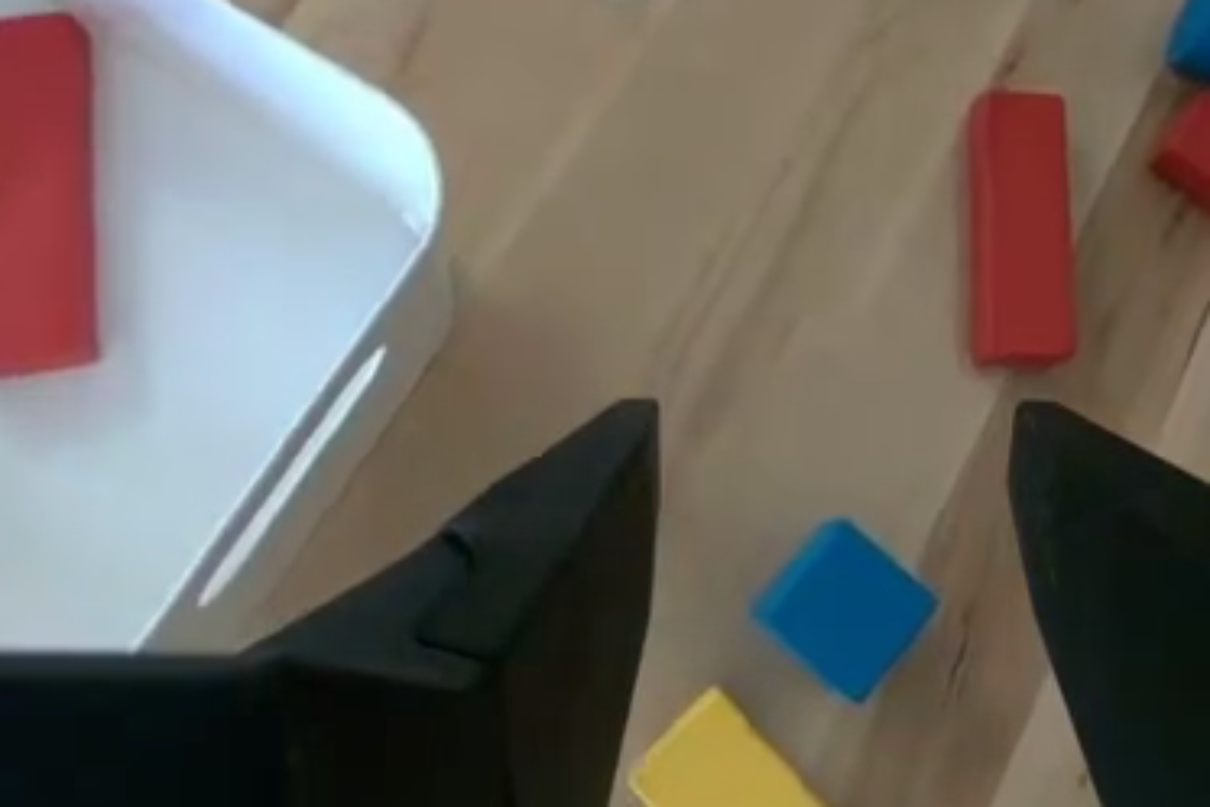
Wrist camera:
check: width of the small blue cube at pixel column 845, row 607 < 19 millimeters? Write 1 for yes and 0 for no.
0

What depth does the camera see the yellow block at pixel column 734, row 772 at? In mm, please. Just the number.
249

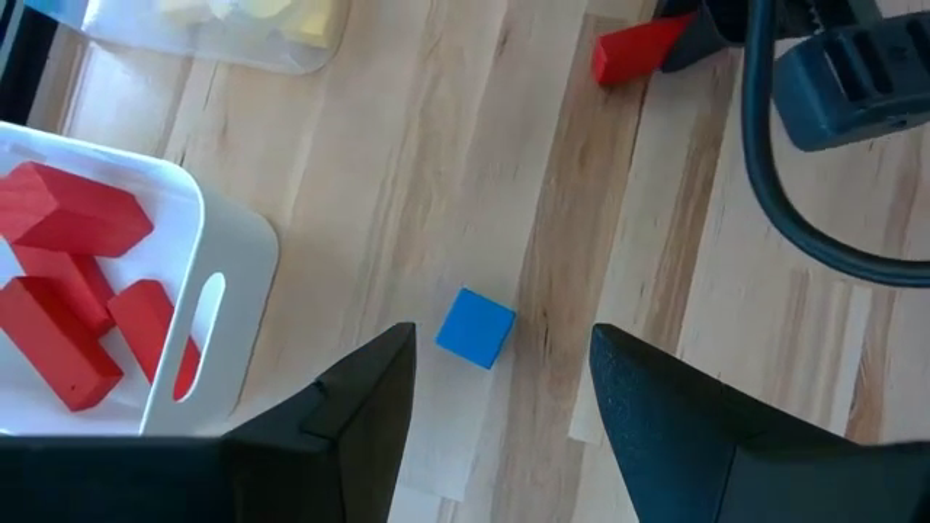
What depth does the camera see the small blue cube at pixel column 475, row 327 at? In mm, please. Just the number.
227

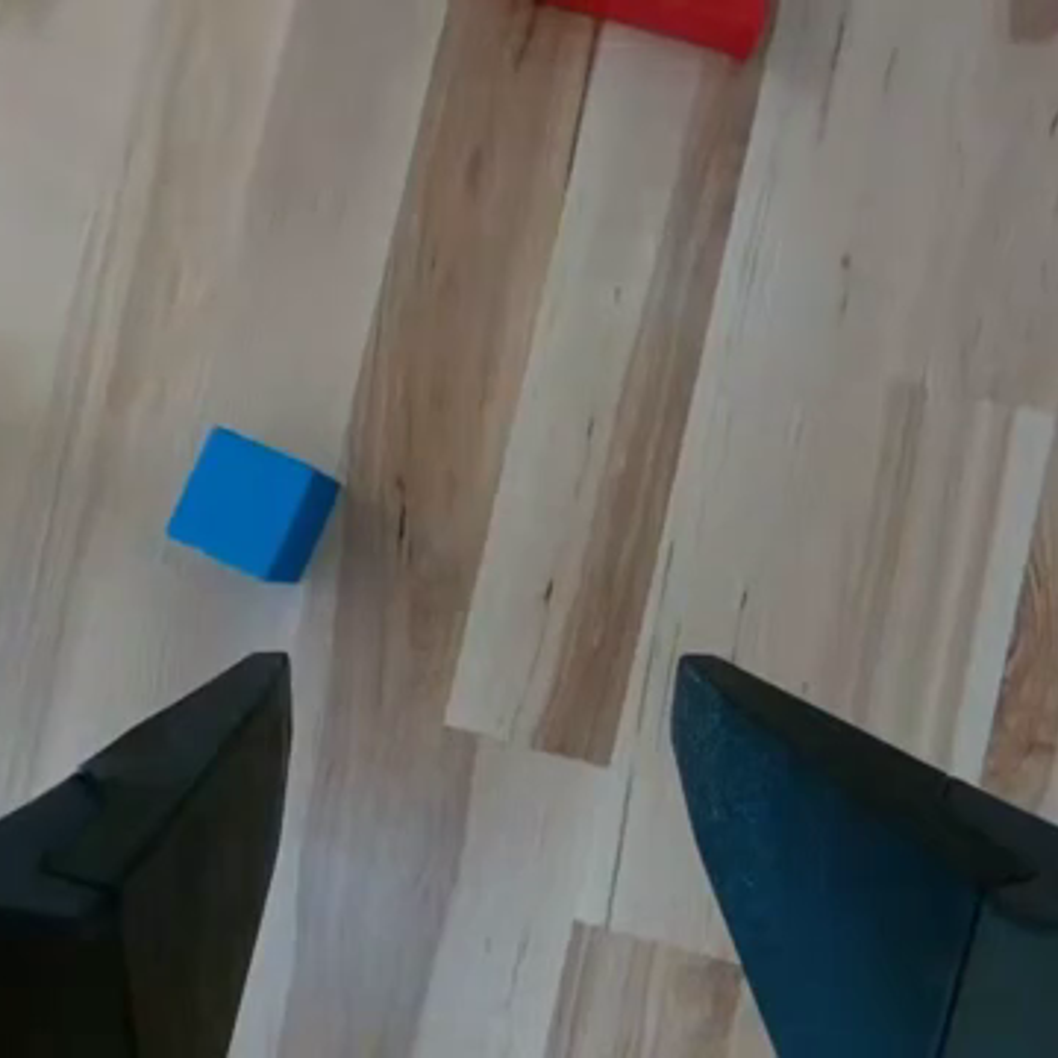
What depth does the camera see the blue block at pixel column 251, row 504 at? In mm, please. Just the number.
234

